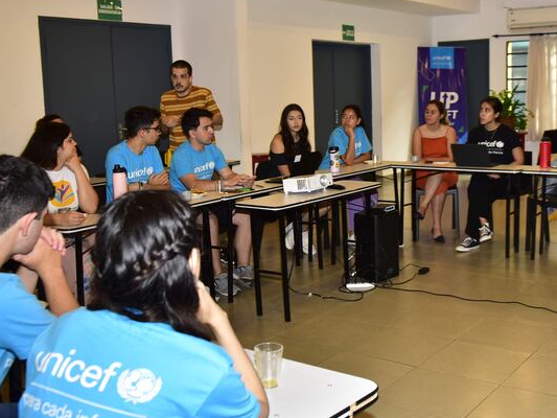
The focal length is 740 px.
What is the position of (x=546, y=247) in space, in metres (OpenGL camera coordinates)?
(2.23, -0.32, -6.11)

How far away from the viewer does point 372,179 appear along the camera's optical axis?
21.8 feet

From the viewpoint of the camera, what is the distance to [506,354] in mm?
3730

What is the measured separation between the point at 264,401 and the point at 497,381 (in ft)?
6.97

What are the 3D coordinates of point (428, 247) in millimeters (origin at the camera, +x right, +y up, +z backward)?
(1286, -326, -6307)

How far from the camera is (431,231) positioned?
6898mm

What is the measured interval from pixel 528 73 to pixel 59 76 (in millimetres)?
7138

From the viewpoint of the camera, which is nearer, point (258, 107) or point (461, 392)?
point (461, 392)

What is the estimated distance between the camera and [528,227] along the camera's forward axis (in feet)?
19.5

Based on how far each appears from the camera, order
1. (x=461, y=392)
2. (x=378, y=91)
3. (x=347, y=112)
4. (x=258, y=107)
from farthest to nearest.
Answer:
(x=378, y=91) → (x=258, y=107) → (x=347, y=112) → (x=461, y=392)

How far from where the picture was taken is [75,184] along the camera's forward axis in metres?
4.38

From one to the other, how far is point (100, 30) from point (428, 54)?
588cm

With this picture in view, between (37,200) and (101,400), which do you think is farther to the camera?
(37,200)

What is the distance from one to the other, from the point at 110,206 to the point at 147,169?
352 cm

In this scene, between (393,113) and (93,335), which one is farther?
(393,113)

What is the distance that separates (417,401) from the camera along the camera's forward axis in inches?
127

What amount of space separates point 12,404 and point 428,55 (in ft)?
33.5

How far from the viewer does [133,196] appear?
4.73ft

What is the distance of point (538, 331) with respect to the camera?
4.04 m

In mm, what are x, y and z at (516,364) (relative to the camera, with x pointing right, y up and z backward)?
(1168, -762, -3593)

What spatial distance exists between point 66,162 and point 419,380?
2.28 meters

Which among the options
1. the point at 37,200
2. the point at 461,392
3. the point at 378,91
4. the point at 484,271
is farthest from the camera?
the point at 378,91

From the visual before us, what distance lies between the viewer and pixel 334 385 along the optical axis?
190 cm
